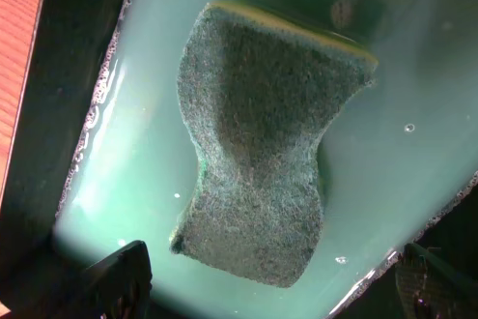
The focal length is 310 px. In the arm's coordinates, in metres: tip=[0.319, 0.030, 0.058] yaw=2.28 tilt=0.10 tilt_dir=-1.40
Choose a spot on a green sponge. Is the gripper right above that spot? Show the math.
Green sponge: pixel (257, 143)
Going straight down, the gripper lands at: (281, 175)
Offset right in the picture ≈ -0.011 m
Offset up in the picture ≈ 0.017 m
Picture right, in the arm's axes = (cos(yaw), sin(yaw)) = (cos(2.28), sin(2.28)) = (-0.651, 0.759)
Picture up, in the arm's axes = (-sin(yaw), cos(yaw)) = (-0.759, -0.651)
Move = offset right × picture right + offset up × picture up = -0.011 × (-0.651, 0.759) + 0.017 × (-0.759, -0.651) = (-0.006, -0.019) m
Goal = tip + move = (0.319, 0.030) + (-0.006, -0.019) = (0.313, 0.011) m
Length of the move = √((-0.006)² + (-0.019)²) = 0.01992 m
Lined up (within 0.02 m)? 0.01992 < 0.02, so yes
